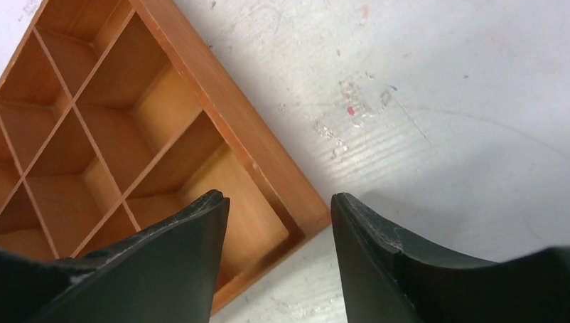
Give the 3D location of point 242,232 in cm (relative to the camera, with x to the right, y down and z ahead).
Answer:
(-2.9, 4.8, 20.9)

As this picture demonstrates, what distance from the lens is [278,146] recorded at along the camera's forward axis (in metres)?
0.187

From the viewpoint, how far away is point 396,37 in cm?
16.9

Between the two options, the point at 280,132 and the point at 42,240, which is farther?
the point at 42,240

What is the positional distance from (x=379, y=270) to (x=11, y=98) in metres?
0.333

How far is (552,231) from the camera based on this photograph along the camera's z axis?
13.9 cm

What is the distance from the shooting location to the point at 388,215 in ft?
0.558

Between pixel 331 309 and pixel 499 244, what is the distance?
9.7cm

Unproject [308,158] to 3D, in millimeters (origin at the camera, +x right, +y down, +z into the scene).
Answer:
(14, -2, 191)

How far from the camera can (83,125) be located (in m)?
0.208

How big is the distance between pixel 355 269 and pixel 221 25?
0.190m

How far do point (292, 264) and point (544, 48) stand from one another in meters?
0.173

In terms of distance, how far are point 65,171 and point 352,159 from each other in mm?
237

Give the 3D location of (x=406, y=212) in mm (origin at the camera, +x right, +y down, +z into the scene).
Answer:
(65, 27, 166)

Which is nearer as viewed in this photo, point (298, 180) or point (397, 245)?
point (397, 245)

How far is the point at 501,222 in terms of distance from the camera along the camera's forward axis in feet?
0.484

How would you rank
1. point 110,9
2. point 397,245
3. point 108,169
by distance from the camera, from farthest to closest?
point 110,9, point 108,169, point 397,245

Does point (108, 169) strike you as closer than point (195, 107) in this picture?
Yes

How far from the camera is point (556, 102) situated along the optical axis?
0.139 metres

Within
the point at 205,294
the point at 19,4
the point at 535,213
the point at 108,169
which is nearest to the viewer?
the point at 205,294

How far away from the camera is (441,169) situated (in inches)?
6.26

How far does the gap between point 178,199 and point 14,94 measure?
183mm

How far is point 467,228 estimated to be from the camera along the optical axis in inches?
6.06
